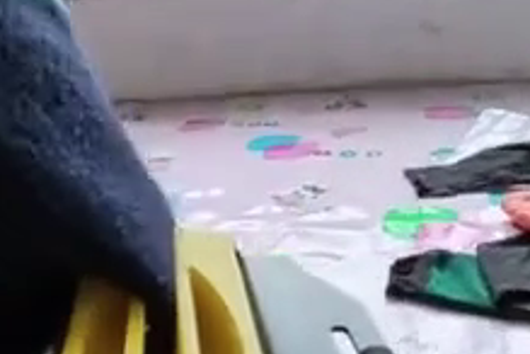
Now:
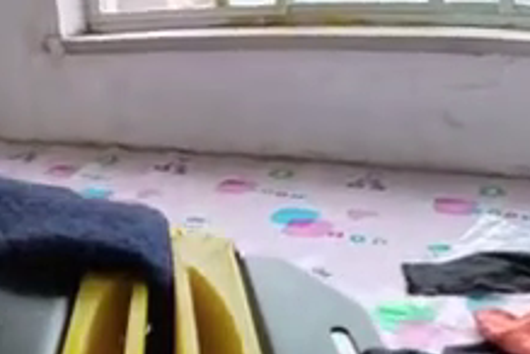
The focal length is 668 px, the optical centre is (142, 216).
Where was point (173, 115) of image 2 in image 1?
[125, 63]
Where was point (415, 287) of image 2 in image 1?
[425, 190]
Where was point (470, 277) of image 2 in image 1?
[487, 172]
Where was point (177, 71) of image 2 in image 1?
[125, 14]
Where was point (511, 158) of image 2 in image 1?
[500, 61]
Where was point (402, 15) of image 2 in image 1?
out of view
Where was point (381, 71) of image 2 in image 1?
out of view
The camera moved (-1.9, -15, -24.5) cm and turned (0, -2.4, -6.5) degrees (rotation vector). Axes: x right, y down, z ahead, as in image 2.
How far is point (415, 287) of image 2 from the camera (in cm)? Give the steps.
In image 1: (425, 190)
Lens distortion: too large to triangulate
Depth by eye ~ 149.1 cm
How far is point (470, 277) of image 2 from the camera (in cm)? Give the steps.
In image 1: (487, 172)
Lens distortion: too large to triangulate
Depth by eye ~ 147.5 cm
